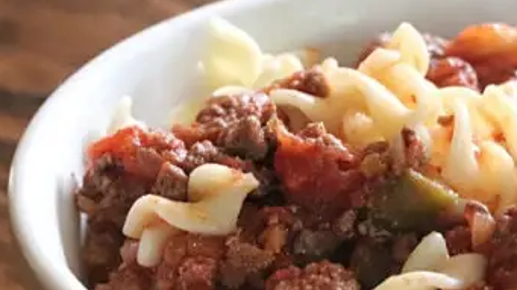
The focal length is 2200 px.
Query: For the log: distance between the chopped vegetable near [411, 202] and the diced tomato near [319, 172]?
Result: 0.021 m.
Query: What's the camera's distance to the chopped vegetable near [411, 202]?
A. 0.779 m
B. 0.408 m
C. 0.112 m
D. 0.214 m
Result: B.
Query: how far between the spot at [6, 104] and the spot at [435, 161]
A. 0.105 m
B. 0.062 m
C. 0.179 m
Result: C.
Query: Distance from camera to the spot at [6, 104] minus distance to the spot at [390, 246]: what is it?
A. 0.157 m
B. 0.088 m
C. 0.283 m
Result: A.
